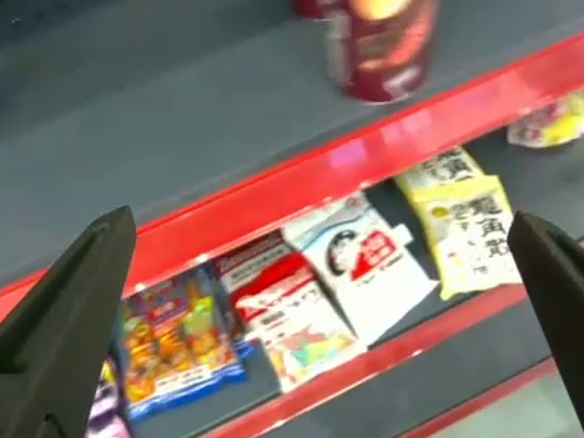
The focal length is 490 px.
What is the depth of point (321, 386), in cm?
66.2
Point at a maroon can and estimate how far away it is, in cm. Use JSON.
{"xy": [383, 9], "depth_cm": 27.2}
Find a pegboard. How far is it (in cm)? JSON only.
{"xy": [21, 3], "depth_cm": 45.8}
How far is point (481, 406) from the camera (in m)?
1.01
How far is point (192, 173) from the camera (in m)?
0.32
